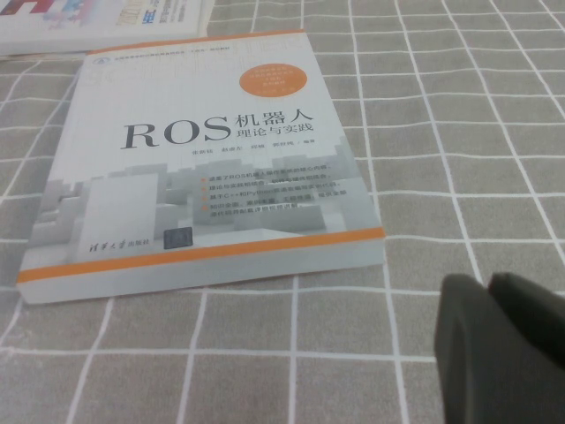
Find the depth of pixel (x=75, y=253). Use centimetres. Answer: approximately 27.7 cm
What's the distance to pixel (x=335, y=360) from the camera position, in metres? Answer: approximately 0.247 m
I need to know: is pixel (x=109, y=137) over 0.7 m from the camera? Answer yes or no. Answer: no
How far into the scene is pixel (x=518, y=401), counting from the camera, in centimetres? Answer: approximately 7.6 cm
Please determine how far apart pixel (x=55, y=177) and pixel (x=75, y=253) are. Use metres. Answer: approximately 0.071 m
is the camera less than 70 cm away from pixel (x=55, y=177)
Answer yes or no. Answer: yes
